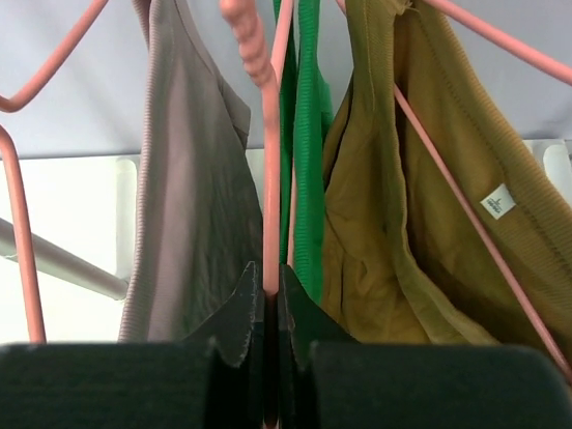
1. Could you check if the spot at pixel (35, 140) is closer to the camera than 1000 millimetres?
yes
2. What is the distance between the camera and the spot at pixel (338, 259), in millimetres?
468 millimetres
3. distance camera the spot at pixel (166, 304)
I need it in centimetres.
20 centimetres
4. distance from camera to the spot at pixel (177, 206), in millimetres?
223 millimetres
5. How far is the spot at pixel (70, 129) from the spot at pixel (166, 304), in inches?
16 inches
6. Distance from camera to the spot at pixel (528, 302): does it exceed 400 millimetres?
no
